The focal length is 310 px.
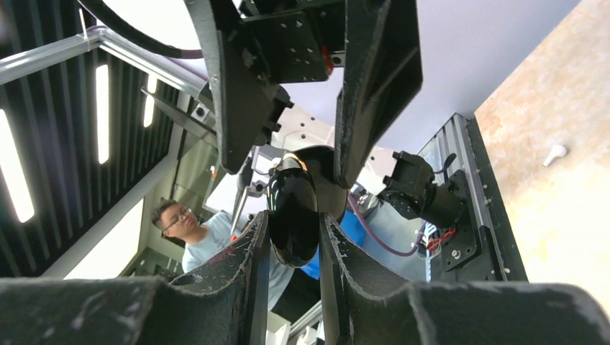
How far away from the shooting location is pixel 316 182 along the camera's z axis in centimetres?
14.7

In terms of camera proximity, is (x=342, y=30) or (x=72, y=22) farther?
(x=72, y=22)

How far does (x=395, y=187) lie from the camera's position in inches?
18.56

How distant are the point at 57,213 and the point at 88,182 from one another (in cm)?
41.2

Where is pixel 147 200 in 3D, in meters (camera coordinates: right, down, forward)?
(-2.259, 0.366, 4.443)

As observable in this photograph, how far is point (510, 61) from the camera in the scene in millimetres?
639

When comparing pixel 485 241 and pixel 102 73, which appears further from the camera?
pixel 102 73

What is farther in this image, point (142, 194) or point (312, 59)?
point (142, 194)

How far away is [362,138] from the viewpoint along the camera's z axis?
14.6 cm

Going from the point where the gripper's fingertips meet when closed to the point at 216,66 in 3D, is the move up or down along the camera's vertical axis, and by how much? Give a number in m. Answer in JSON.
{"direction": "up", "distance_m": 0.080}

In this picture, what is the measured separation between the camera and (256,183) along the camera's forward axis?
39.21 inches

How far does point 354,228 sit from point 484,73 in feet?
1.636

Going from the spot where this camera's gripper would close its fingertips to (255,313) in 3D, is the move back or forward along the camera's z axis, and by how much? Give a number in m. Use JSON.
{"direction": "back", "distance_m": 0.062}

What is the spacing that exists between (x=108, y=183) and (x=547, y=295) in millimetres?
4436

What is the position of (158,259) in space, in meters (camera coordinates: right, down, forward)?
(-2.274, 1.311, 4.798)

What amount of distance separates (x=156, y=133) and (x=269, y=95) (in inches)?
180.33

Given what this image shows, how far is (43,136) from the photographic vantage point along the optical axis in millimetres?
2457

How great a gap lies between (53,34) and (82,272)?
2.806m

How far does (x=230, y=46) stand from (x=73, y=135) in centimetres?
330.6

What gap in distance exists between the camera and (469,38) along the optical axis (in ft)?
2.082

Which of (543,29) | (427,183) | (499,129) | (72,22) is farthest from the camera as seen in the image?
(72,22)

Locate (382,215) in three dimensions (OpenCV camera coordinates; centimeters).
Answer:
(21.2, 11.2, 85.7)

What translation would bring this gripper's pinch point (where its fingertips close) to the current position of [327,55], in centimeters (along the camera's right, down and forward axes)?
(1.8, -9.5, 4.7)

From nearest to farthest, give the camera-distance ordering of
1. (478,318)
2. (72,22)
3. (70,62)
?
(478,318) → (72,22) → (70,62)

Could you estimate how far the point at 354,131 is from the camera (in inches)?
5.40

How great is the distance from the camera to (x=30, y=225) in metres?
2.830

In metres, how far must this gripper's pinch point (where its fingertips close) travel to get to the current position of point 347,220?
0.766
